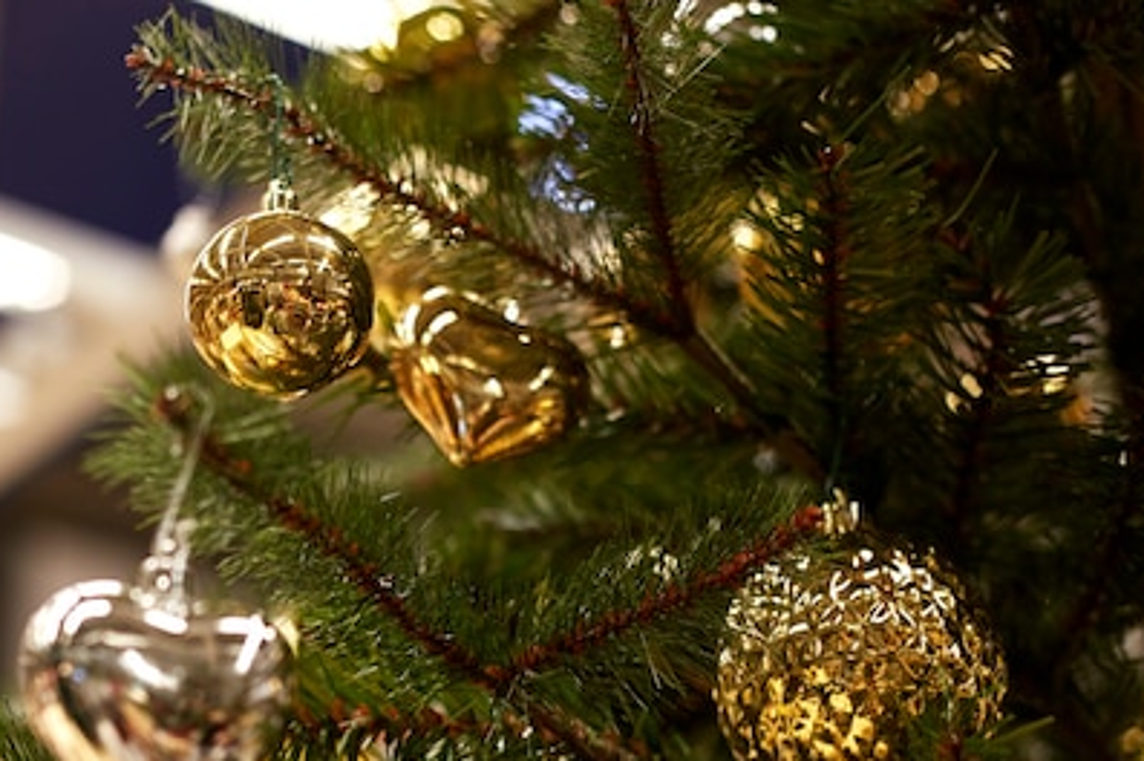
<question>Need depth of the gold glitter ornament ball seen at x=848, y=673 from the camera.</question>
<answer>75.9 cm</answer>
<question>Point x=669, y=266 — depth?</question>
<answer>82.1 cm</answer>
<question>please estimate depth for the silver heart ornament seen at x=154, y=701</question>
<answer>71.9 cm</answer>
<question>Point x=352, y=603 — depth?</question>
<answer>77.6 cm</answer>
